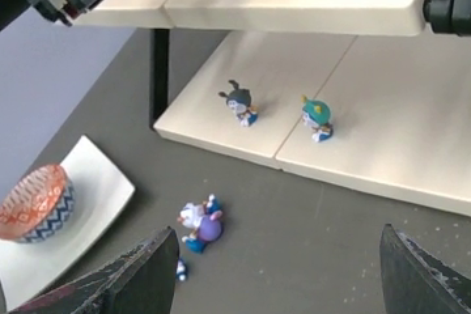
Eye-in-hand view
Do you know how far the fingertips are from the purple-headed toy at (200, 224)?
about 41.2 centimeters

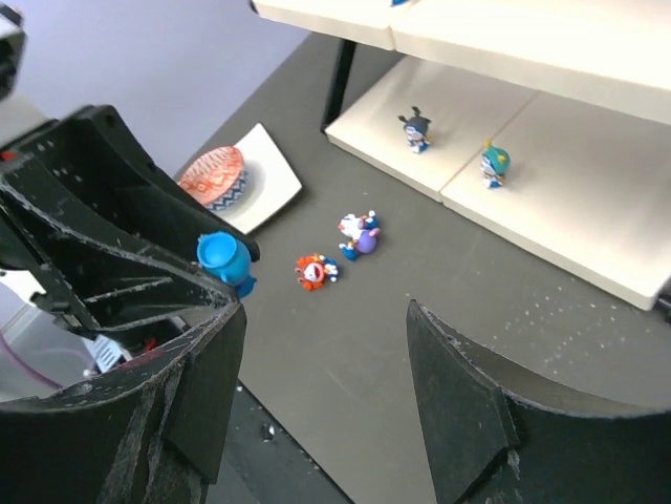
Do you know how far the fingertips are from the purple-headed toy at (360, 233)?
about 34.7 centimeters

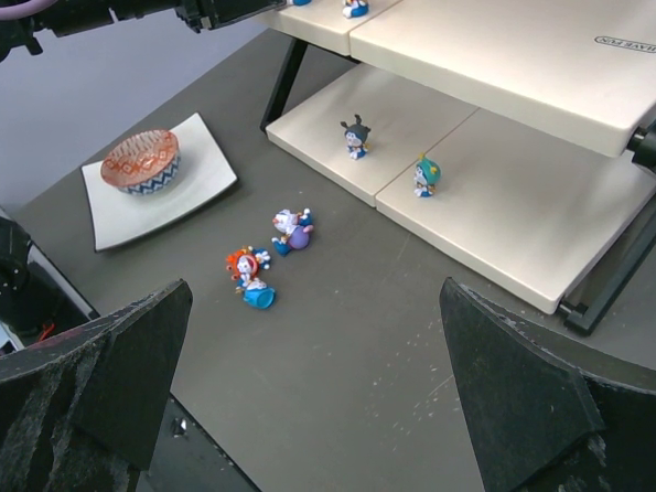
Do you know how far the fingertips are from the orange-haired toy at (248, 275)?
about 36.3 centimeters

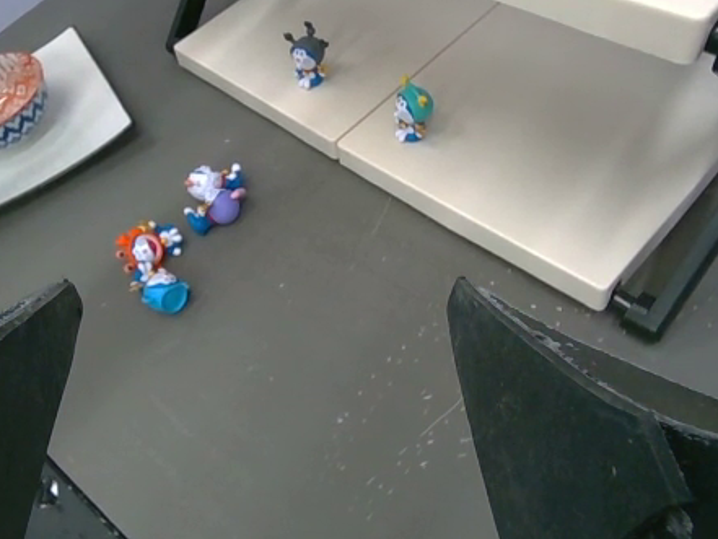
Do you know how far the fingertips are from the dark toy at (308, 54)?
about 41.9 centimeters

